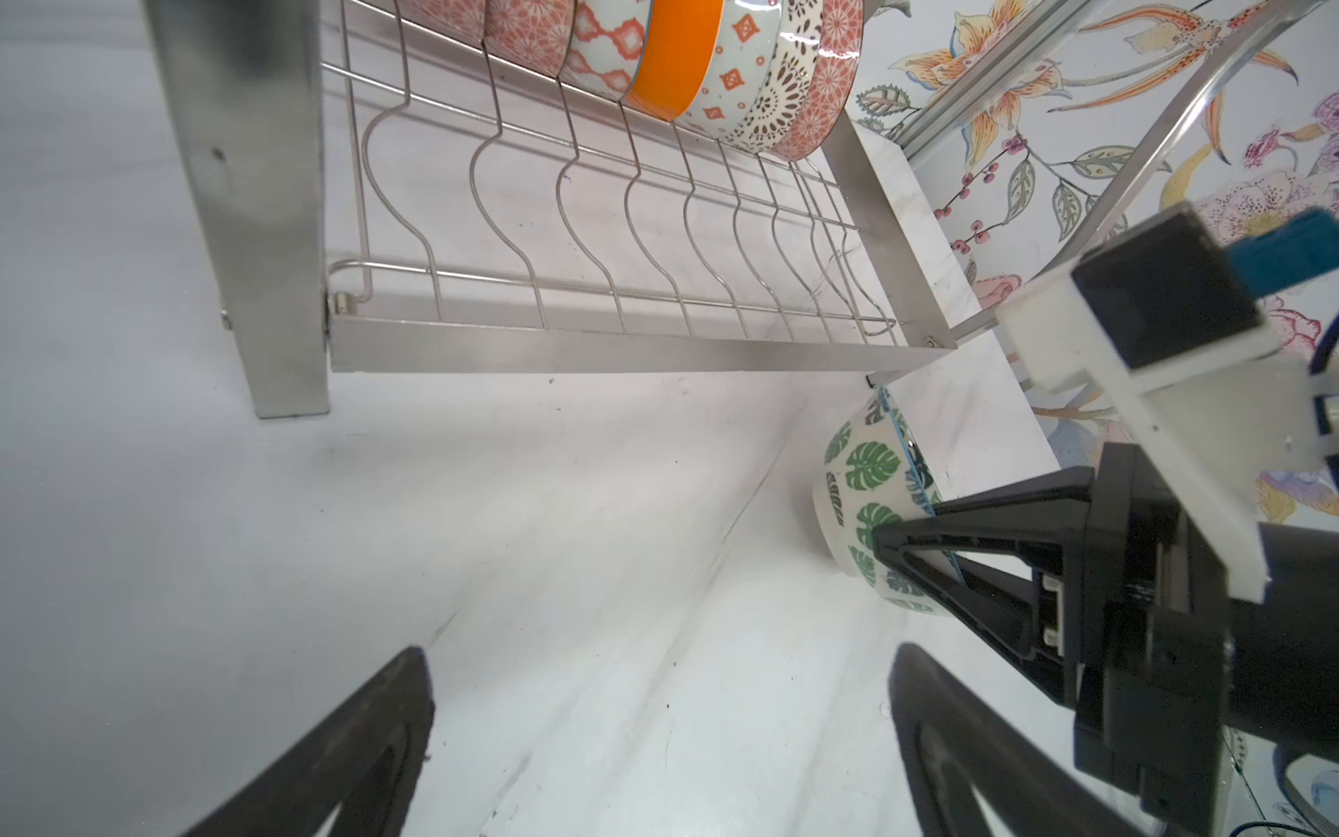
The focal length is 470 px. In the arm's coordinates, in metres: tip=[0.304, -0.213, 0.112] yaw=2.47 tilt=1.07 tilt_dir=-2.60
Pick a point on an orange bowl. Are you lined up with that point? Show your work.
Orange bowl: pixel (674, 58)
Where the gripper would land if it went straight down: (513, 678)
Error right in the picture ≈ 0.017 m
Error up in the picture ≈ 0.256 m
Picture right, in the arm's axes = (cos(yaw), sin(yaw)) = (cos(2.47), sin(2.47)) = (-0.783, 0.622)
Picture up, in the arm's axes = (-sin(yaw), cos(yaw)) = (-0.622, -0.783)
Move = error right * picture right + error up * picture up = 0.017 * (-0.783, 0.622) + 0.256 * (-0.622, -0.783) = (-0.173, -0.190) m
Target = tip + move = (0.304, -0.213) + (-0.173, -0.190) = (0.131, -0.403) m
Length of the move = sqrt((-0.173)^2 + (-0.190)^2) = 0.257 m
Lined up (within 0.02 m)? 0.257 >= 0.02, so no
